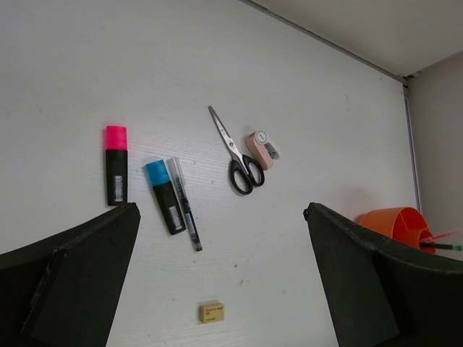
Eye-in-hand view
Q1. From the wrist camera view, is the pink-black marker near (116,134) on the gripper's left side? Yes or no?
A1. yes

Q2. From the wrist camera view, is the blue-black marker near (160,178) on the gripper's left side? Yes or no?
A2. yes

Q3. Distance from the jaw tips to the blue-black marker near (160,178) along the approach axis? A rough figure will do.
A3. 6 in

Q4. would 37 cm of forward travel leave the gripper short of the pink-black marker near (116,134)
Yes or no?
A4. no

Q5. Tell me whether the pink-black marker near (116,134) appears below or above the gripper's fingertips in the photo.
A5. above

